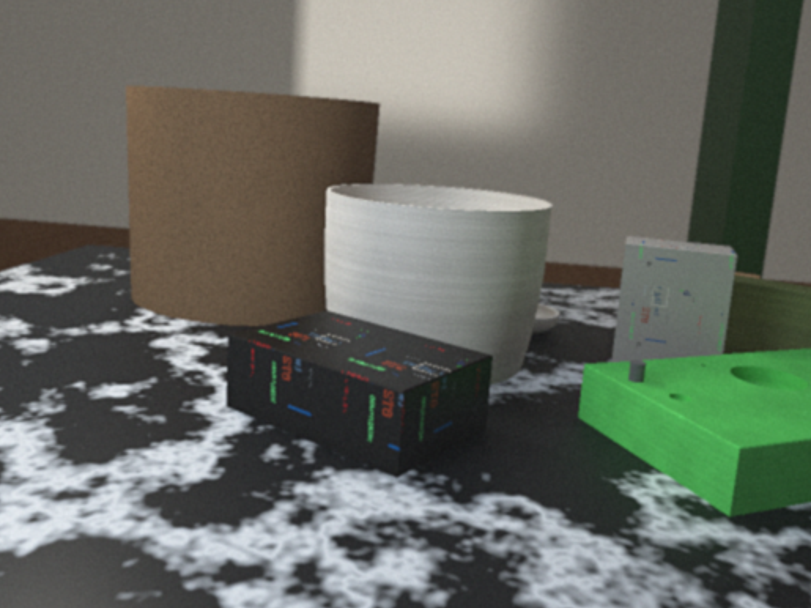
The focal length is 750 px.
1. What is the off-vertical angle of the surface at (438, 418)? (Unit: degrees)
0°
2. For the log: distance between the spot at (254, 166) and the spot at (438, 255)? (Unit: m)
0.18 meters
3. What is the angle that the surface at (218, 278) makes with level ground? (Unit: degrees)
88°
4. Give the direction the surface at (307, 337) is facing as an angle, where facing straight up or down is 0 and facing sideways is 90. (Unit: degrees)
0°
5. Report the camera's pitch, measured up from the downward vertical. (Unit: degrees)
76°
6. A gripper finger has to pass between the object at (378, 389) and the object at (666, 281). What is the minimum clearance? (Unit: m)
0.13 meters
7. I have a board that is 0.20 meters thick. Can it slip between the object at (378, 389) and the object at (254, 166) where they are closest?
No
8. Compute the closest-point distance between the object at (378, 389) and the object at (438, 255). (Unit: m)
0.01 meters
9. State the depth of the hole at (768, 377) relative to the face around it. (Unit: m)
0.01 meters
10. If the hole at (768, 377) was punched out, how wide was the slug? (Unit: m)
0.04 meters
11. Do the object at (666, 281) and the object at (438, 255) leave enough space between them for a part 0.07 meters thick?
No
